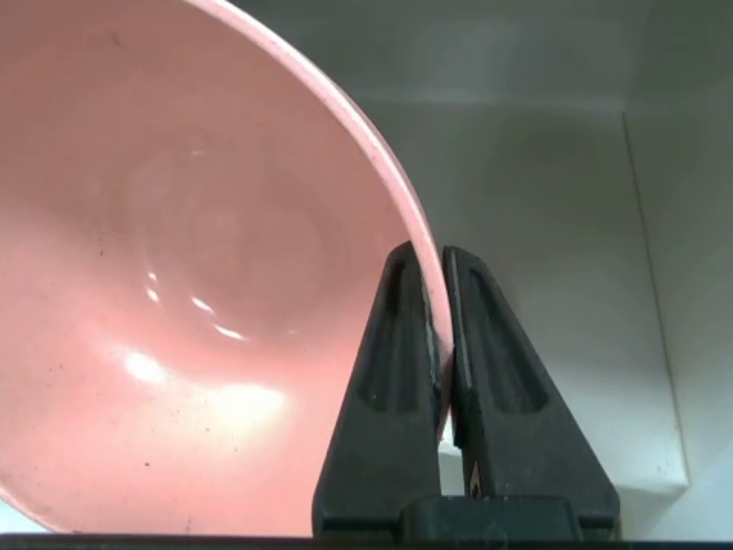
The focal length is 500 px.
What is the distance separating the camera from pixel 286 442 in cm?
16.1

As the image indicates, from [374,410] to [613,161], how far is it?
0.61 meters

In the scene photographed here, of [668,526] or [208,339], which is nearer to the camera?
[208,339]

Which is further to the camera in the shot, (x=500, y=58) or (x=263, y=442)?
(x=500, y=58)

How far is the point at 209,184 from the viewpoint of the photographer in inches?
6.28

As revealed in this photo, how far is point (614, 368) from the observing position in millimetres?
384

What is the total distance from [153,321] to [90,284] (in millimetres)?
23

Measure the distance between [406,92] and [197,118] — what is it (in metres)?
0.61

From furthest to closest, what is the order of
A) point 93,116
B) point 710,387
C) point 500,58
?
point 500,58 > point 710,387 > point 93,116

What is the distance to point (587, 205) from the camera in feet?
1.76

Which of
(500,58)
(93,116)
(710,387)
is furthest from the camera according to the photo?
(500,58)

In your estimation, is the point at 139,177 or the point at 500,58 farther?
the point at 500,58

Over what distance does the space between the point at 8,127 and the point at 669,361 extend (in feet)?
1.39

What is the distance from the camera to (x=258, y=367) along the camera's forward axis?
0.17m

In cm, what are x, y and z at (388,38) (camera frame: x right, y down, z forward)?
(2.9, -31.0, 64.9)

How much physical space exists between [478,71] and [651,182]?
283 mm

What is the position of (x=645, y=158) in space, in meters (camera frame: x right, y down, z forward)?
(0.303, -0.127, 0.521)

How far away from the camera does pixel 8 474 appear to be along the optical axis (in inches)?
5.89

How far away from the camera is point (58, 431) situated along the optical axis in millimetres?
160

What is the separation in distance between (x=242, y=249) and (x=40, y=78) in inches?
2.76

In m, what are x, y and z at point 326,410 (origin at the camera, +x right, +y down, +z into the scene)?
(-0.013, 0.043, 0.157)

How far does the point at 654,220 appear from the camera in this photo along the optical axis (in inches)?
18.04

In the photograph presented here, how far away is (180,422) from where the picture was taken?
0.17 metres
